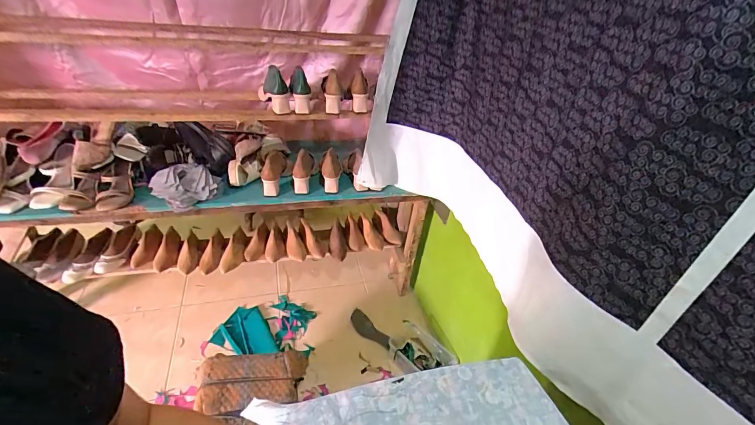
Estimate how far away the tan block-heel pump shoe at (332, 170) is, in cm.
126.8
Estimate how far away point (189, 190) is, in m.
1.14
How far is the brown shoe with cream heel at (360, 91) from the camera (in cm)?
119.7
